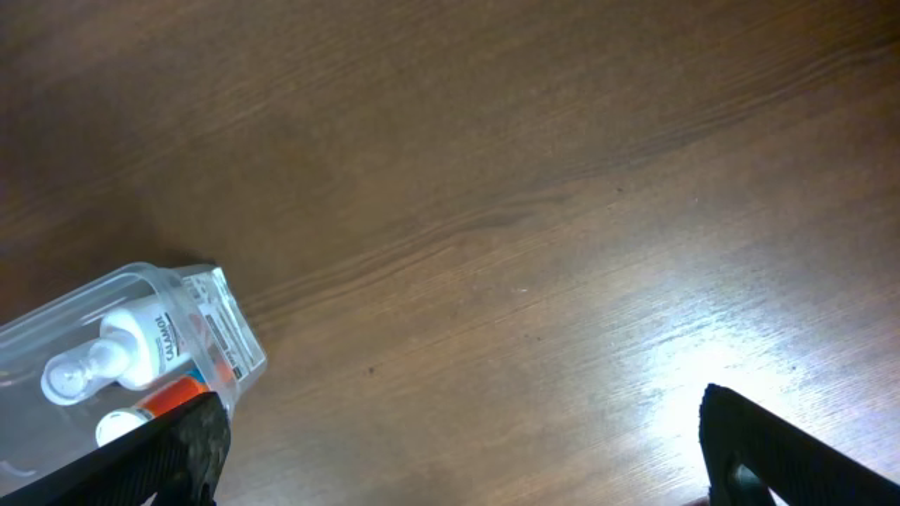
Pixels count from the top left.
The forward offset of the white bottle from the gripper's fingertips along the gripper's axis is eighteen centimetres.
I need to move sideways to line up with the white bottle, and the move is twenty-one centimetres to the left.
